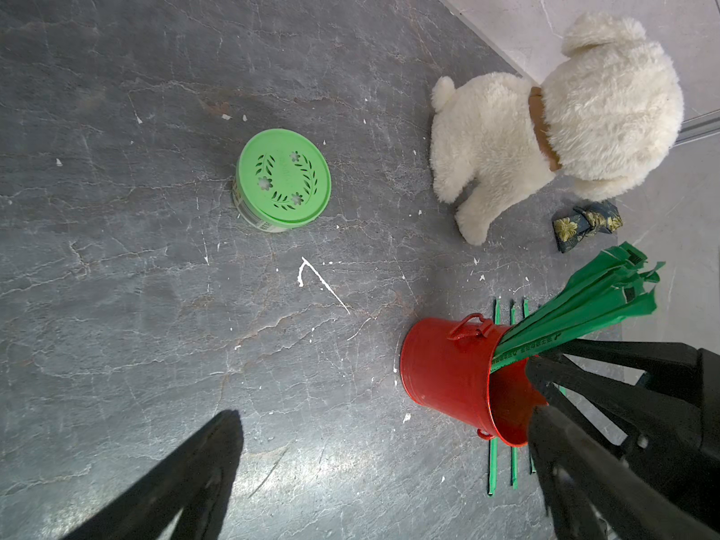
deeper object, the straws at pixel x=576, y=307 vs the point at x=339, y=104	point at x=339, y=104
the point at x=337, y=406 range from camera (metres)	0.29
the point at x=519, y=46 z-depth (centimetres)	48
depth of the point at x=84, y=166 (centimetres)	21
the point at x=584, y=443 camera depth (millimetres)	72
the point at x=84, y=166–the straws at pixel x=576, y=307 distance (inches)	13
